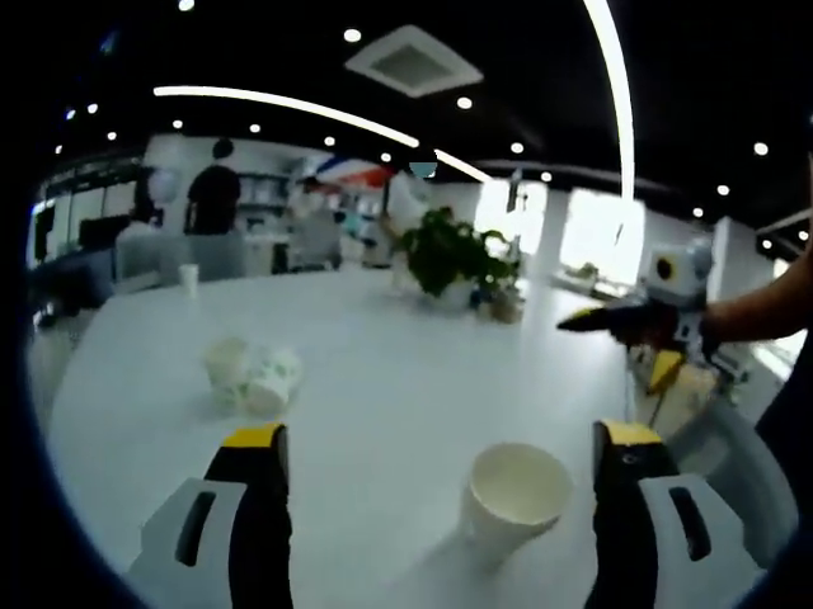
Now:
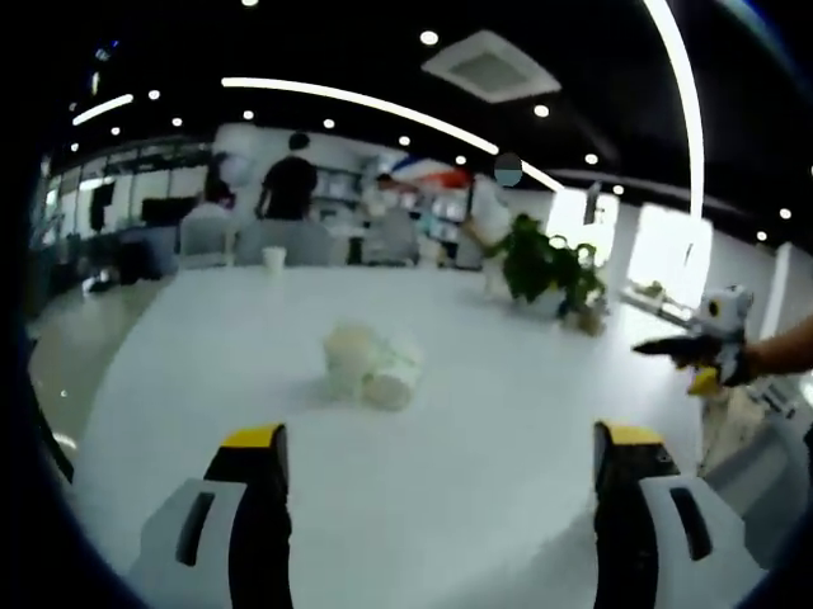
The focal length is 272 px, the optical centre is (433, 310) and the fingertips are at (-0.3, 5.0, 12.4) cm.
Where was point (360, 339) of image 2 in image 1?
[234, 351]
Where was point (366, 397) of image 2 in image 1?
[250, 409]
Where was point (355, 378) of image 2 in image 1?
[233, 392]
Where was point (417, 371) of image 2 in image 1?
[292, 379]
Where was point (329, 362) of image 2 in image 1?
[211, 377]
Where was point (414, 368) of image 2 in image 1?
[288, 377]
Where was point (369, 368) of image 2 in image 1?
[243, 381]
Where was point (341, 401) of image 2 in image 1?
[229, 414]
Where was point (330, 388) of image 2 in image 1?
[215, 403]
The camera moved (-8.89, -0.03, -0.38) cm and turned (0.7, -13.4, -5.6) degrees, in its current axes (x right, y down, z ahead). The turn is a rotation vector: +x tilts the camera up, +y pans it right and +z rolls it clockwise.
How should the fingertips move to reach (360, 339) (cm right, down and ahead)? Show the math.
Same point in image 1: (234, 351)
Lens distortion: too large to triangulate
Estimated depth: about 30.7 cm
Right of the camera: about -8.5 cm
Down from the camera: about 3.3 cm
Offset = (right, down, depth) - fingertips = (-8.5, 3.3, 30.7) - (-0.3, 5.0, 12.4) = (-8.2, -1.7, 18.3) cm
Would closing now pinch that exact spot? no
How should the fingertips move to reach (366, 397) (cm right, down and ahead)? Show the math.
Same point in image 1: (250, 409)
Lens distortion: too large to triangulate
Estimated depth: about 31.2 cm
Right of the camera: about -8.2 cm
Down from the camera: about 10.6 cm
Offset = (right, down, depth) - fingertips = (-8.2, 10.6, 31.2) - (-0.3, 5.0, 12.4) = (-7.9, 5.6, 18.8) cm
Would closing now pinch that exact spot? no
